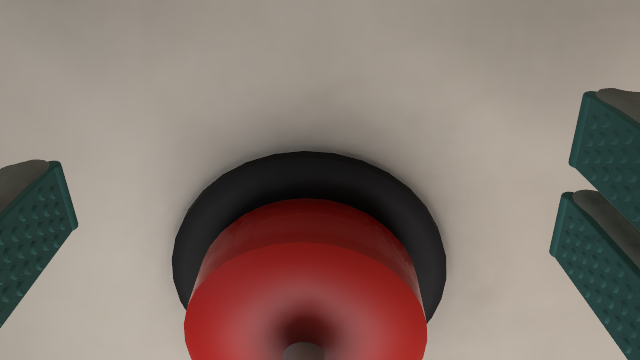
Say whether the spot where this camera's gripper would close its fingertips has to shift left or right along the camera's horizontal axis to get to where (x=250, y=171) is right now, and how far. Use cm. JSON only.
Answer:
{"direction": "left", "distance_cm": 2.3}

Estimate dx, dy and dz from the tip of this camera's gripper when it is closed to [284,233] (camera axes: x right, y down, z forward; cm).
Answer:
(-1.0, 1.5, 3.1)

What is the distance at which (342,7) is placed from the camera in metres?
0.158

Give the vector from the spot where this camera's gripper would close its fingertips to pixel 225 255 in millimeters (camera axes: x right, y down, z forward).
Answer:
(-29, 22, 34)

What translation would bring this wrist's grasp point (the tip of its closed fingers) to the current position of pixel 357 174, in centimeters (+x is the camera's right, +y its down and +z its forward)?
(1.3, -0.3, 4.8)

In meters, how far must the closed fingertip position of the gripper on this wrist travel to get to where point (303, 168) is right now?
0.048

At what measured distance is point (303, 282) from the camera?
0.157 metres

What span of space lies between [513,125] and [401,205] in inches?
1.78

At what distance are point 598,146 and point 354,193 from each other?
0.082m

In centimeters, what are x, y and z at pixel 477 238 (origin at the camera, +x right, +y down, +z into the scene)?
(5.9, 2.2, 19.8)

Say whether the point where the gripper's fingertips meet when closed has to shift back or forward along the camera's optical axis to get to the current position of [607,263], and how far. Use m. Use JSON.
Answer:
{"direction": "back", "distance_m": 0.018}

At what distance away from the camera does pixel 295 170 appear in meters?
0.178

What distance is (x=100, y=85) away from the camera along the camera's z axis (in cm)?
17.2

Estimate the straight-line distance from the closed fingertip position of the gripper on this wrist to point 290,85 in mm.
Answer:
52

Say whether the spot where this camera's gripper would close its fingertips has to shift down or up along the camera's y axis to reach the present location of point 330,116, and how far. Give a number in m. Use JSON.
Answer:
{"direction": "up", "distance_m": 0.022}

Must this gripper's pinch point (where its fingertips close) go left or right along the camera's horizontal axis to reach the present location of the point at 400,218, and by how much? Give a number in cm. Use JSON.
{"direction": "right", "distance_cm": 2.9}

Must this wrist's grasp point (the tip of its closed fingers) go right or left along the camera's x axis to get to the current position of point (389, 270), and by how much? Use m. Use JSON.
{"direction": "right", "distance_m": 0.022}

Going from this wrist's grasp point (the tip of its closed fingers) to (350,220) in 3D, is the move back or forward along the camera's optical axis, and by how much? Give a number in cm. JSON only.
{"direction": "forward", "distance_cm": 4.1}

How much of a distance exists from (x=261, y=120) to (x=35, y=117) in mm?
75

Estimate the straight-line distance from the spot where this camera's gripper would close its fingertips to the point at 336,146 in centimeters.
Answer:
5.2
